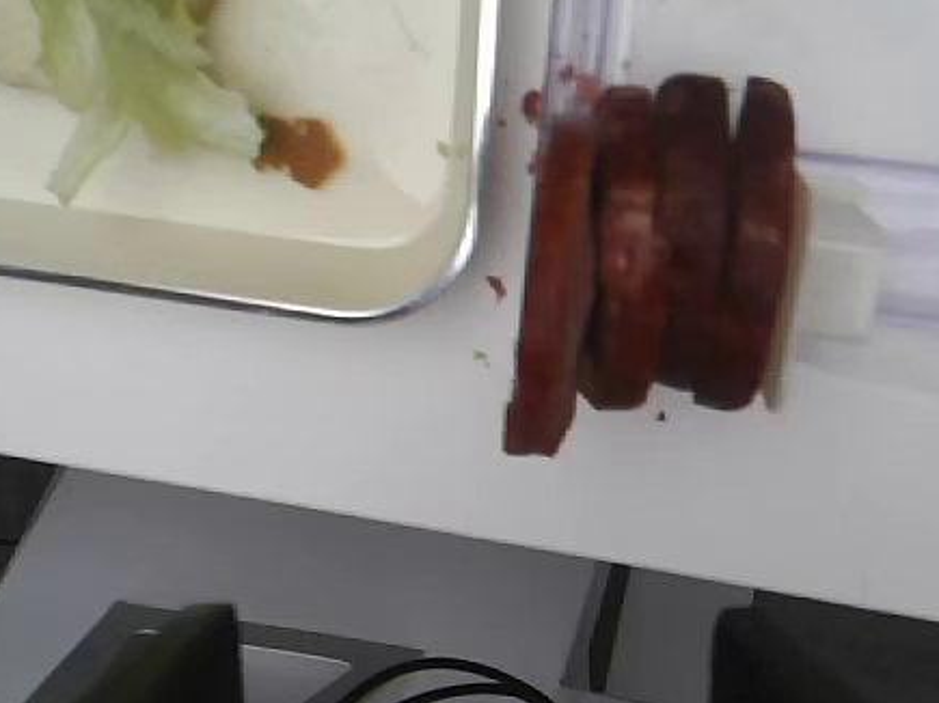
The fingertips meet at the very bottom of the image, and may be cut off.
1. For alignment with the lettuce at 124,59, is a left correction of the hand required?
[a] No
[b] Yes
[b]
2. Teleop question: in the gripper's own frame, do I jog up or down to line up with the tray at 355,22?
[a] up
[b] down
[a]
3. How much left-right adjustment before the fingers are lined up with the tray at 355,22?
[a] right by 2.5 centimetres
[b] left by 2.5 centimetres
[b]
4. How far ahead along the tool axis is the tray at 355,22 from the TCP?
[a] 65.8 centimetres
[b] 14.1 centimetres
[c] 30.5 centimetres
[b]
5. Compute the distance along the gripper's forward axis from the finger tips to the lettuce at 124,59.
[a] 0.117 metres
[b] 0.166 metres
[a]
